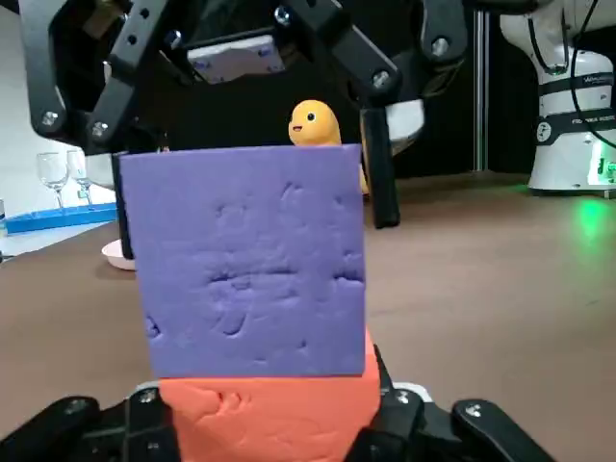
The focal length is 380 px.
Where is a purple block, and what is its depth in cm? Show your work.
Position in the image: (246, 235)
Endpoints: (240, 148), (247, 375)
Size in pixels = sqrt((247 - 240)**2 + (375 - 148)**2) = 227 px
True size ~ 5.9 cm
Distance from the camera = focal length * true size / size in pixels = 380 * 5.9 / 227 = 9.9 cm
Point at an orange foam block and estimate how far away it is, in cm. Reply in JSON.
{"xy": [227, 419], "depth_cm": 10.1}
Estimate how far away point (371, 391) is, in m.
0.100
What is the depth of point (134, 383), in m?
0.214
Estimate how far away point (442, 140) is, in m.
1.346
